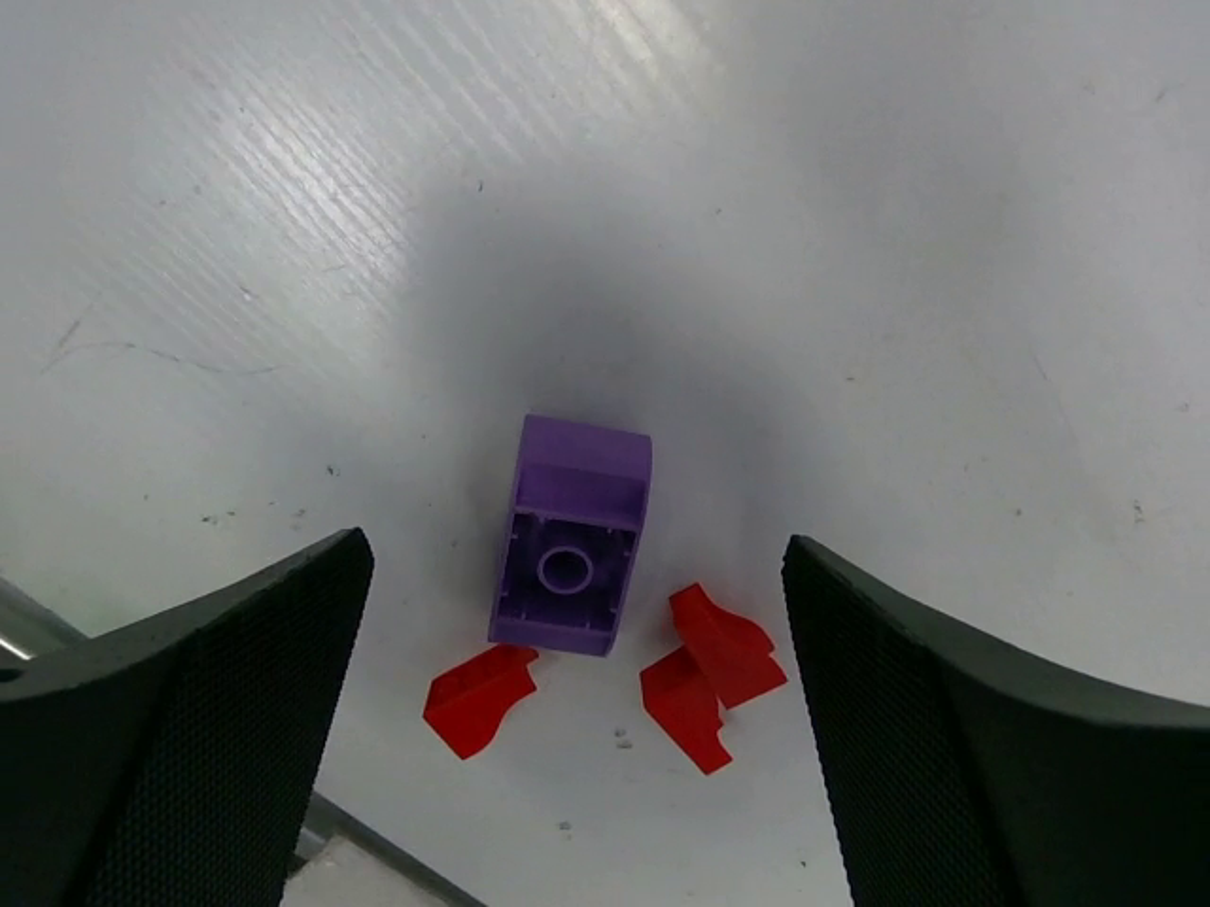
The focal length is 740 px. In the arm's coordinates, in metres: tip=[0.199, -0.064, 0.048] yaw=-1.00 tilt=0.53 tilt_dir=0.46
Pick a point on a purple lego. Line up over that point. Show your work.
Purple lego: at (581, 480)
Going straight down, the gripper lands at: (571, 505)
Offset right in the image ≈ 0.003 m
Offset up in the image ≈ 0.004 m
Image right, in the arm's axes = (cos(yaw), sin(yaw)) = (cos(-1.00), sin(-1.00)) = (0.540, -0.841)
Image up, in the arm's axes = (-sin(yaw), cos(yaw)) = (0.841, 0.540)
Move = offset right * image right + offset up * image up = 0.003 * (0.540, -0.841) + 0.004 * (0.841, 0.540) = (0.005, 0.000) m
New position = tip + move = (0.199, -0.064) + (0.005, 0.000) = (0.204, -0.064) m
Distance to move = sqrt(0.005^2 + 0.000^2) = 0.005 m
Lined up already (within 0.02 m)? 0.005 < 0.02, so yes
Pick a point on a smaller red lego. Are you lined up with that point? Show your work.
Smaller red lego: at (677, 698)
Going straight down, the gripper lands at: (571, 505)
Offset right in the image ≈ 0.029 m
Offset up in the image ≈ -0.062 m
Image right, in the arm's axes = (cos(yaw), sin(yaw)) = (cos(-1.00), sin(-1.00)) = (0.540, -0.841)
Image up, in the arm's axes = (-sin(yaw), cos(yaw)) = (0.841, 0.540)
Move = offset right * image right + offset up * image up = 0.029 * (0.540, -0.841) + (-0.062) * (0.841, 0.540) = (-0.036, -0.058) m
New position = tip + move = (0.199, -0.064) + (-0.036, -0.058) = (0.163, -0.122) m
Distance to move = sqrt((-0.036)^2 + (-0.058)^2) = 0.068 m
Lined up (within 0.02 m)? 0.068 >= 0.02, so no
